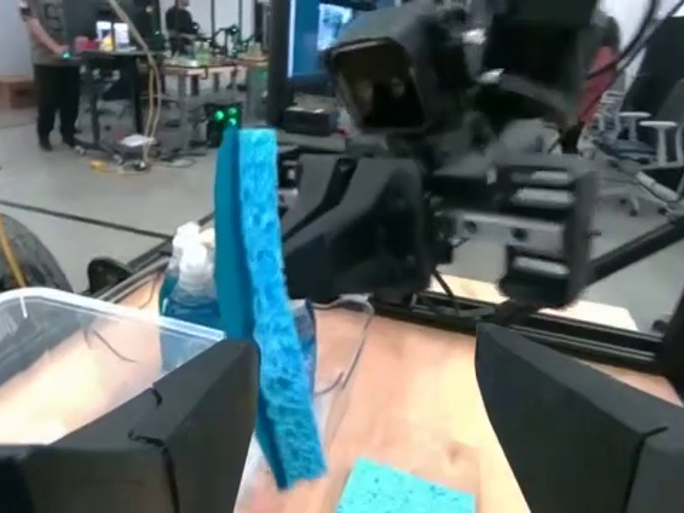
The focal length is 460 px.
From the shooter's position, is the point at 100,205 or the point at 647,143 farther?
the point at 647,143

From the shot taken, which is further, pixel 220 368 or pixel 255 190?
pixel 255 190

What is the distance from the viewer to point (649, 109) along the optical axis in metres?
4.44

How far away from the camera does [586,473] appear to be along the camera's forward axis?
0.227 feet

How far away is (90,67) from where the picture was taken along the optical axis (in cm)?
427.5

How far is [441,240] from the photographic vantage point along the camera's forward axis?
0.20 m

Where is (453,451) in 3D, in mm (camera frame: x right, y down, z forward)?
(109, 191, 455)

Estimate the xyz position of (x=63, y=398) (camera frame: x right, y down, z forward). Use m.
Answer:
(-0.264, 0.134, 0.420)

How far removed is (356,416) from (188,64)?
4.92 metres

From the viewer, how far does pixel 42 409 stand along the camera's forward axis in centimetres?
40.0

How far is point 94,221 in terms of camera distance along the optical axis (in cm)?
308.4

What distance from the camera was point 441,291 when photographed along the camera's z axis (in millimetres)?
725

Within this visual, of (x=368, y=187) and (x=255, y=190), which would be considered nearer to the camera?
(x=255, y=190)

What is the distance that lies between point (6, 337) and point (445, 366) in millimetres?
462

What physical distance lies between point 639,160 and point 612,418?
17.314 feet

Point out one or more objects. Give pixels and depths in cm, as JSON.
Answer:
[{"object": "sponge", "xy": [267, 328], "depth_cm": 12.7}]

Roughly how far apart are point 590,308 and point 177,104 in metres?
4.86

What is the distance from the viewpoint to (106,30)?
4073 millimetres
